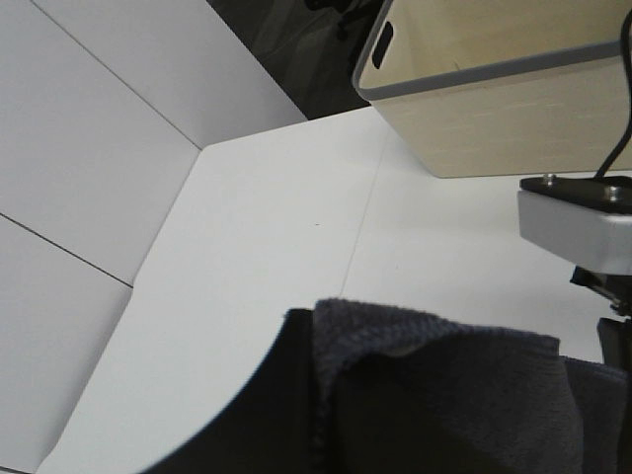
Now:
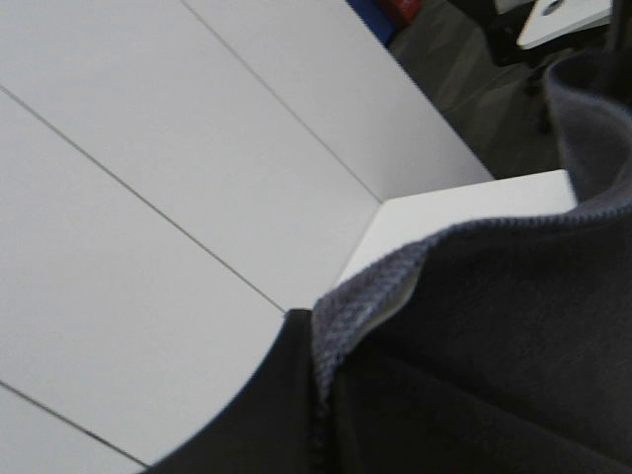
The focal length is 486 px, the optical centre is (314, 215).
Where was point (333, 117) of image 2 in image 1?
[140, 58]
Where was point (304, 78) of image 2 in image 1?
[101, 15]
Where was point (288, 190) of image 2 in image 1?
[95, 139]
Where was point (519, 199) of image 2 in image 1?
[323, 139]
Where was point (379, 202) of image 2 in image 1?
[199, 149]
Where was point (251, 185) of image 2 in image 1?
[48, 136]
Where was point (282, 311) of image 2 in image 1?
[103, 268]
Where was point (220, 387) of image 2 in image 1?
[38, 356]
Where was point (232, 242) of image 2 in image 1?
[32, 201]
